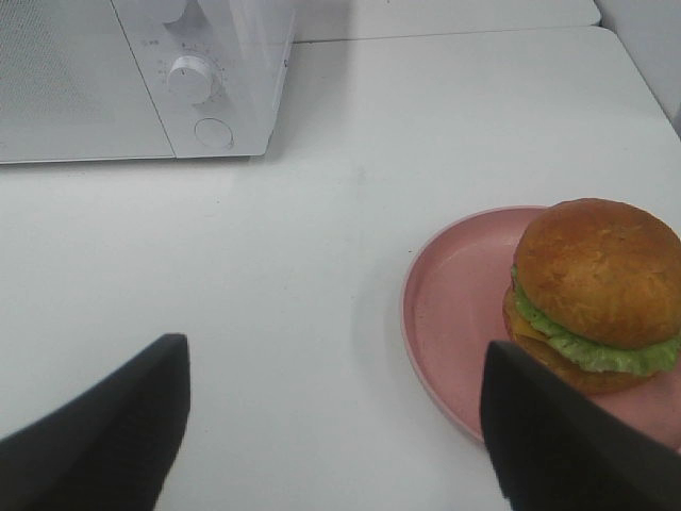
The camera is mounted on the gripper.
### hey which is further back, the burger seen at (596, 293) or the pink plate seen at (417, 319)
The pink plate.

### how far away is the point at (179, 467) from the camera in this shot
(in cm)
About 34.0 cm.

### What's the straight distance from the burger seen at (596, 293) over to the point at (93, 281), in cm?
About 38.3 cm.

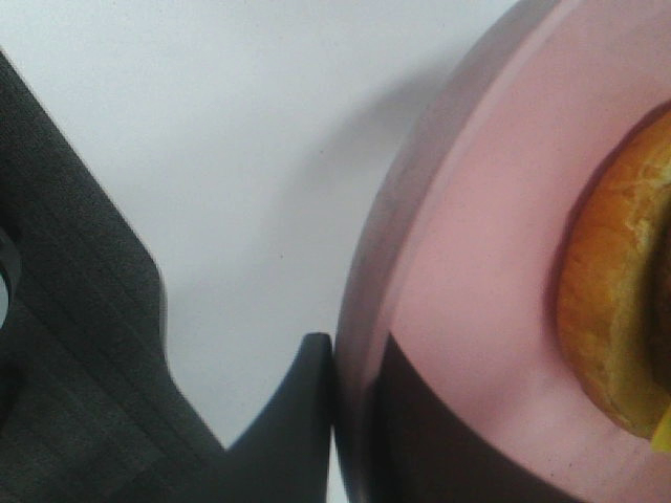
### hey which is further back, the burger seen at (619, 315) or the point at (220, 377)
The point at (220, 377).

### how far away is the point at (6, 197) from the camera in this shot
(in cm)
About 87.0 cm.

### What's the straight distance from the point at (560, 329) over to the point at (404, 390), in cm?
About 7.9 cm.

